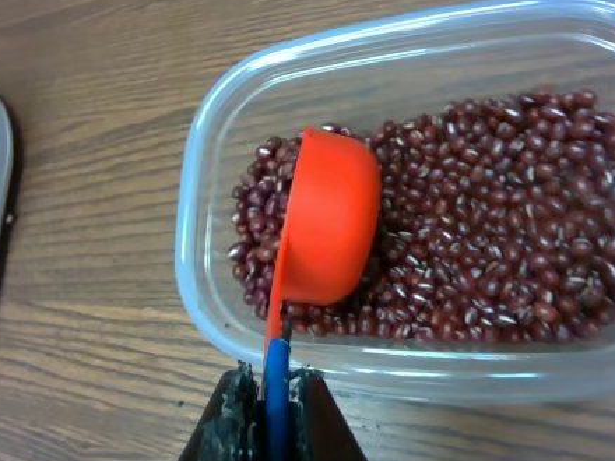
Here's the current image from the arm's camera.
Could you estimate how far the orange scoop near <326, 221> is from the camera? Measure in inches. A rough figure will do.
6

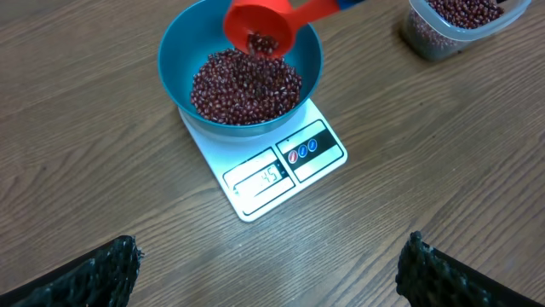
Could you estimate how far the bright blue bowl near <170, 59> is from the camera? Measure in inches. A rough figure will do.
11

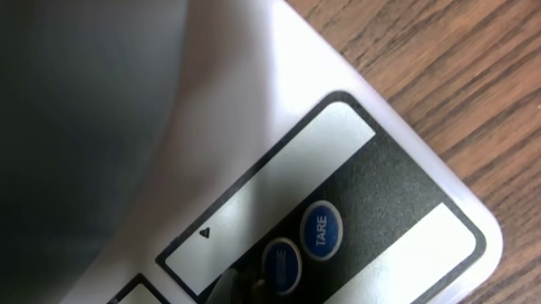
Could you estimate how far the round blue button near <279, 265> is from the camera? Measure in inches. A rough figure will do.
4

